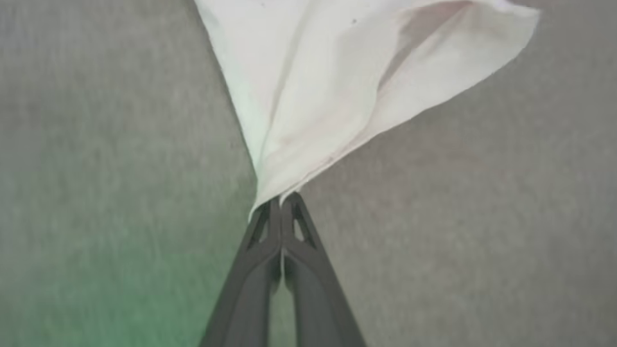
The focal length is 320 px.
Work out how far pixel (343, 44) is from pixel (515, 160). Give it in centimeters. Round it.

9cm

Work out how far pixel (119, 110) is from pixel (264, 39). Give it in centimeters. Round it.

6cm

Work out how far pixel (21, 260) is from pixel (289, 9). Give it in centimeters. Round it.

13cm

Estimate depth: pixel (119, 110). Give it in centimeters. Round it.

11cm

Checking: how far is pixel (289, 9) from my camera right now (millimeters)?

128mm

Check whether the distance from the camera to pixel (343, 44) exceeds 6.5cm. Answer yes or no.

Yes

